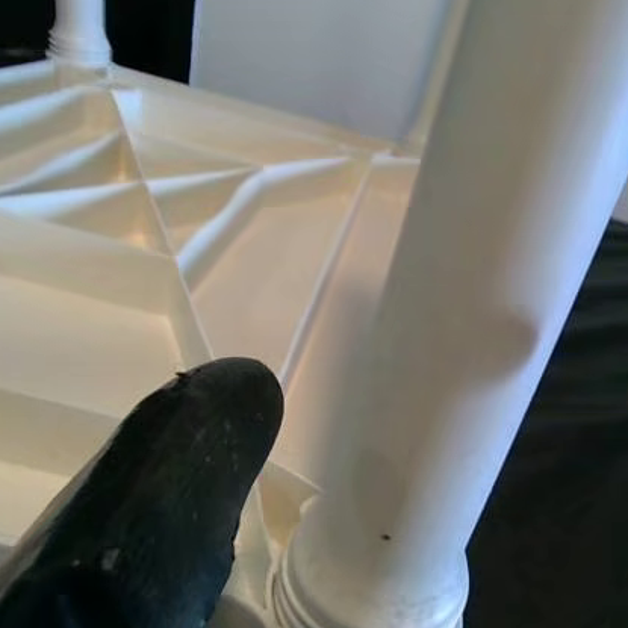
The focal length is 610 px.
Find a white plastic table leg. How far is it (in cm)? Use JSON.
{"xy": [568, 52], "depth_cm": 8.6}
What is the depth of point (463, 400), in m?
0.115
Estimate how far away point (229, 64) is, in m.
0.739
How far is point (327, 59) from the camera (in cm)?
72.8
